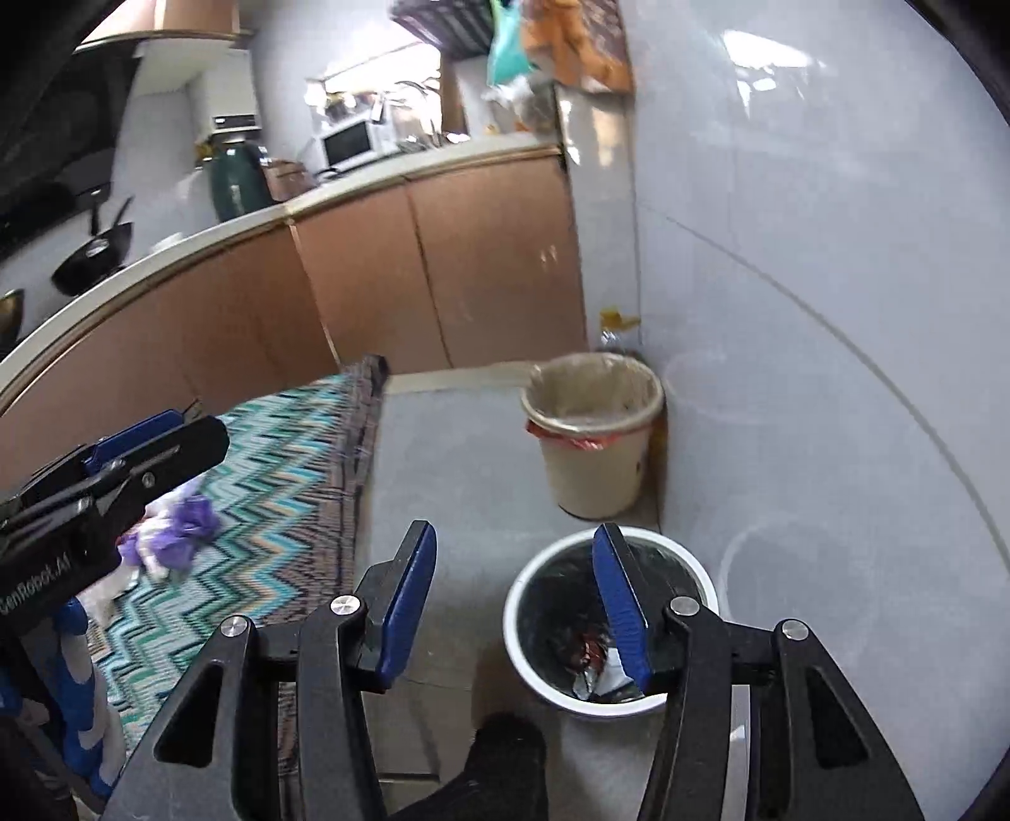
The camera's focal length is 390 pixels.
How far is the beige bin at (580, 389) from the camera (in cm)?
85.3
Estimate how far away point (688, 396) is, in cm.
52.9
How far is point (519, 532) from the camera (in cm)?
84.0
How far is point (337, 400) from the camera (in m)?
0.445
